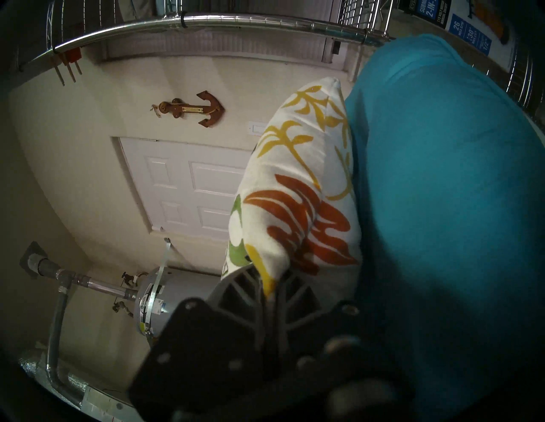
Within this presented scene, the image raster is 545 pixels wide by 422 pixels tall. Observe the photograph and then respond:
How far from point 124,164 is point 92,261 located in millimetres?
1915

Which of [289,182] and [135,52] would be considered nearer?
[289,182]

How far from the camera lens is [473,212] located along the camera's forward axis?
0.07 metres

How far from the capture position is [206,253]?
1.77m

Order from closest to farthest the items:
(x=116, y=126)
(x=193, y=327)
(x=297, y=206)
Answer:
1. (x=193, y=327)
2. (x=297, y=206)
3. (x=116, y=126)

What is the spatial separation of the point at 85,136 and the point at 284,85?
1.22 meters

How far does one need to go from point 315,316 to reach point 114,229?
215.3 centimetres

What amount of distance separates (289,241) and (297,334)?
0.05 metres

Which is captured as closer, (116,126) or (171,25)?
(171,25)

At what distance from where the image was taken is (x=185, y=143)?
107.3 centimetres

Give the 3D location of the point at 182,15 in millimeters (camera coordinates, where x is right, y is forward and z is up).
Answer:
(-157, 299, 346)

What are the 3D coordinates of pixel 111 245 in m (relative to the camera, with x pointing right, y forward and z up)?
(-1.612, 1.900, -0.365)

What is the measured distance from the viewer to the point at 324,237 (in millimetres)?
122

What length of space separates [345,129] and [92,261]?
313.5 centimetres

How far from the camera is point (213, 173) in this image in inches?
47.15

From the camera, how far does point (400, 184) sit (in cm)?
11.6

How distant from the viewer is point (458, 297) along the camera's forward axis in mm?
69

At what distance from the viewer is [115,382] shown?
4.906 feet

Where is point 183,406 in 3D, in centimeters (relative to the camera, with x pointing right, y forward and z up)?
(-2.1, 4.0, -4.8)

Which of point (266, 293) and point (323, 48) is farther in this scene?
point (323, 48)

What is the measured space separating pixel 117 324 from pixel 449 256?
269.5 cm

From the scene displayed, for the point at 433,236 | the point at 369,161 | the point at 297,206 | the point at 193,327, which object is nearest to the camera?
the point at 193,327

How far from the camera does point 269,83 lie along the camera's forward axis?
81.6 cm
